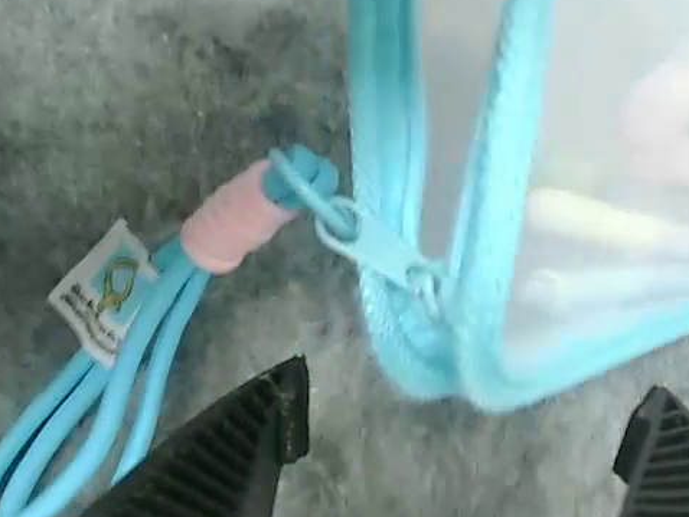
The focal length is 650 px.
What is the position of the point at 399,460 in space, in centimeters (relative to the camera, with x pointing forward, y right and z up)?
(20.7, 1.8, -6.5)

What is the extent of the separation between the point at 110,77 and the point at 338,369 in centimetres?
10.6

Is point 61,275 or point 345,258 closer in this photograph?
point 61,275

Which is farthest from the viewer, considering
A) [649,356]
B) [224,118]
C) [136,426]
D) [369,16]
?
[649,356]

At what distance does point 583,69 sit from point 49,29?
176 mm

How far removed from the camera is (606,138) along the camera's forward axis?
0.796 feet

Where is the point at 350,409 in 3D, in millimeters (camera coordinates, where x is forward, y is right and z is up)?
(202, 2, -47)

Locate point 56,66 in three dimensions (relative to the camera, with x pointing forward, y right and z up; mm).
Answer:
(179, -77, 51)

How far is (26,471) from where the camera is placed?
0.163 meters

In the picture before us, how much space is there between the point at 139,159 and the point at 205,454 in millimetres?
108

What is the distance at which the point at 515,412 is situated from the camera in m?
0.224

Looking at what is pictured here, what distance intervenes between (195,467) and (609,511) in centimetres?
19.5

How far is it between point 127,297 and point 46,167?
0.130 ft

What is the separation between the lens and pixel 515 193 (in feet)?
0.393

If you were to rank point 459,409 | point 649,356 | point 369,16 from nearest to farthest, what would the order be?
point 369,16 → point 459,409 → point 649,356

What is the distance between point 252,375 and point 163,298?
36 millimetres

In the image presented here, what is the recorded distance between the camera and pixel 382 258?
13.2cm

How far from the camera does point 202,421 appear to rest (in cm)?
10.7

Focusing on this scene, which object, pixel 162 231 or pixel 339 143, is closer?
pixel 162 231

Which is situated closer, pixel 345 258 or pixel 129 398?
pixel 129 398

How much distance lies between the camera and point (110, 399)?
0.548 feet

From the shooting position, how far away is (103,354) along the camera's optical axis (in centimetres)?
17.4

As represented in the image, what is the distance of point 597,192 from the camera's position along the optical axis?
0.781 feet
